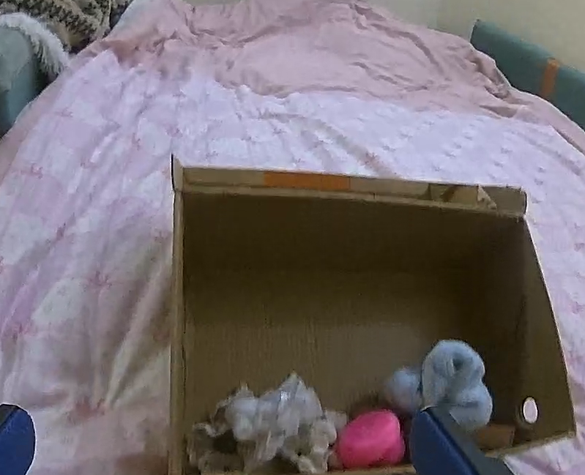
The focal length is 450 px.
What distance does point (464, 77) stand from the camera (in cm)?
131.4

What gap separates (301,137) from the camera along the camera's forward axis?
0.773m

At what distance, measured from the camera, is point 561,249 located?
61.7 centimetres

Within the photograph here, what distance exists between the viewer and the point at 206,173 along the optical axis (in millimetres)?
471

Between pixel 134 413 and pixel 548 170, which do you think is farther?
pixel 548 170

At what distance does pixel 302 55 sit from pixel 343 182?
0.880 meters

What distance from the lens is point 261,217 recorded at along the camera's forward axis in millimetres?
324

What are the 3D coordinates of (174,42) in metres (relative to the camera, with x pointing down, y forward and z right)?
(-0.517, 1.077, -0.291)

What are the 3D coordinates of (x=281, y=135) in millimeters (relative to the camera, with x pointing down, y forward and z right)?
(-178, 773, -16)

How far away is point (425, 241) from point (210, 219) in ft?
0.594

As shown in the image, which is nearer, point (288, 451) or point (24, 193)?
point (288, 451)

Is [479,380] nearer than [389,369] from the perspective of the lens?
Yes

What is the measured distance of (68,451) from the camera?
25.7cm

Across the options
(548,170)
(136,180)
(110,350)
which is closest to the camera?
(110,350)

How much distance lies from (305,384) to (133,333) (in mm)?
153

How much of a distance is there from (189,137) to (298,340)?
0.421 metres

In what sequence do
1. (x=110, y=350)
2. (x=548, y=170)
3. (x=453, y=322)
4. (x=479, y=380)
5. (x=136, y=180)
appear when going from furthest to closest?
(x=548, y=170) → (x=136, y=180) → (x=453, y=322) → (x=110, y=350) → (x=479, y=380)

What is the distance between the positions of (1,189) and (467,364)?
463 millimetres

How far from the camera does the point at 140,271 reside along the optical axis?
419 mm

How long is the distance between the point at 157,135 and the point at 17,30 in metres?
0.271

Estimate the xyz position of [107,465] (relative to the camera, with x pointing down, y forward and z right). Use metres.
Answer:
(0.151, 0.254, -0.119)

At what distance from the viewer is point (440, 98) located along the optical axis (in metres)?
1.168

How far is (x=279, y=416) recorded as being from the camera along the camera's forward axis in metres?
0.288
